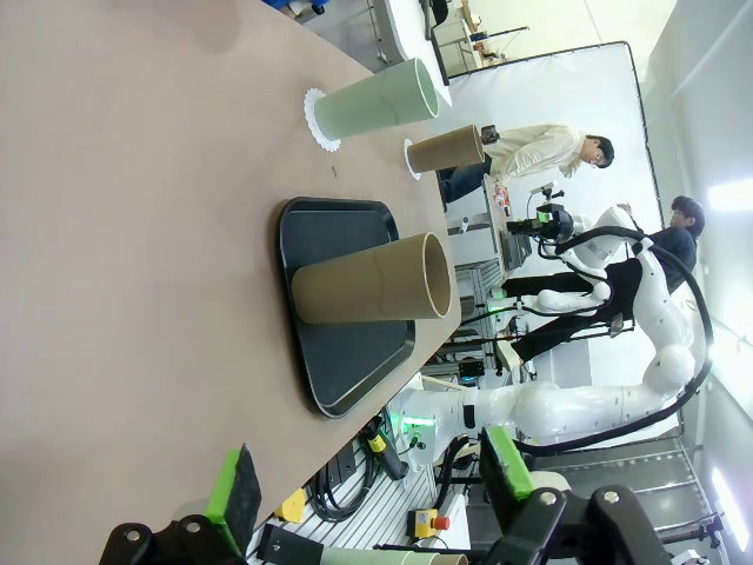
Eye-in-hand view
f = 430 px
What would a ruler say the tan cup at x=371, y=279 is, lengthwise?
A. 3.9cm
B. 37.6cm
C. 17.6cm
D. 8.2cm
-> C. 17.6cm
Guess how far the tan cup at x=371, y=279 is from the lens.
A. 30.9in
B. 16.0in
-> B. 16.0in
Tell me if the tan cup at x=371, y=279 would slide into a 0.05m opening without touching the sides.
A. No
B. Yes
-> A. No
